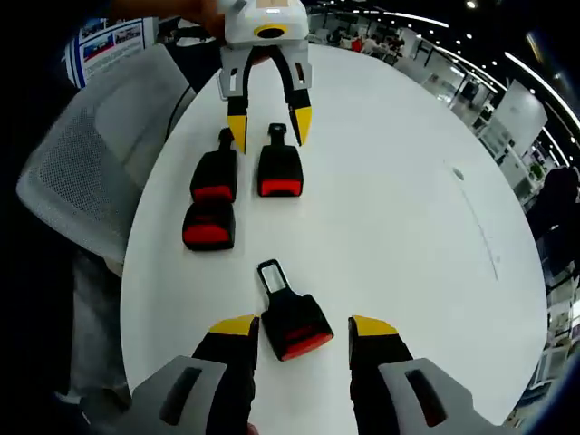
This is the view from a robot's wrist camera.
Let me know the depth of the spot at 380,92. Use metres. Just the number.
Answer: 0.501
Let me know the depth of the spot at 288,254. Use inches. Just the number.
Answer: 7.7
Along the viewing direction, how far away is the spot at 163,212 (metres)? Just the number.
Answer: 0.199
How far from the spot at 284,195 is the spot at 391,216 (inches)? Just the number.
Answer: 5.7
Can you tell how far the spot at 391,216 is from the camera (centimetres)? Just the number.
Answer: 23.8
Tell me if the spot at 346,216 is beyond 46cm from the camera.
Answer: No
